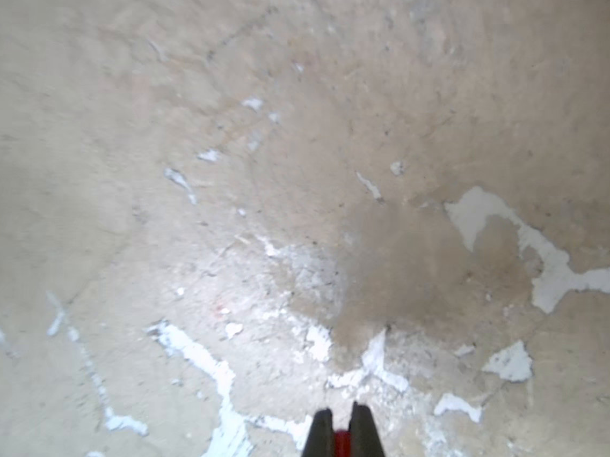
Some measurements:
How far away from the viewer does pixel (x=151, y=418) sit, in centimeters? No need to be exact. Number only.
14

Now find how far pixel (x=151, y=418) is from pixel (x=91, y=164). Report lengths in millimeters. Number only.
86

